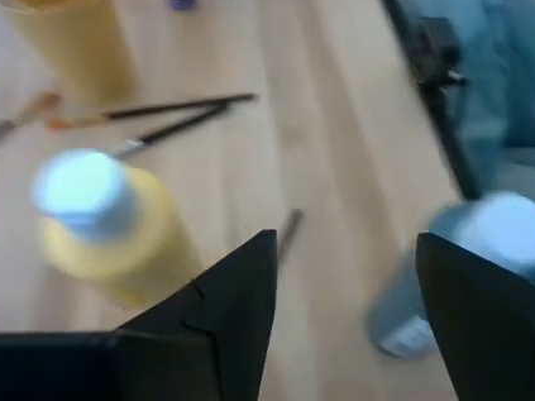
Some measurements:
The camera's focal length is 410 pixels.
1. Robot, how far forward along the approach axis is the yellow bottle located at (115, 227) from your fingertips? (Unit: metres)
Roughly 0.034 metres.
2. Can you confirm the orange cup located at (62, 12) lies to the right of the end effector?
no
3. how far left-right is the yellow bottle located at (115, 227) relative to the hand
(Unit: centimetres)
For the yellow bottle located at (115, 227): 8.0 centimetres left.
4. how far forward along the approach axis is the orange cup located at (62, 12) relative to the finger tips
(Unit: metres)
Approx. 0.183 metres.
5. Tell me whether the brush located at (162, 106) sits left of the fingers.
yes
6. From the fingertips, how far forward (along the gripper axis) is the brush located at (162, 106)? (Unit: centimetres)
Roughly 25.7 centimetres.
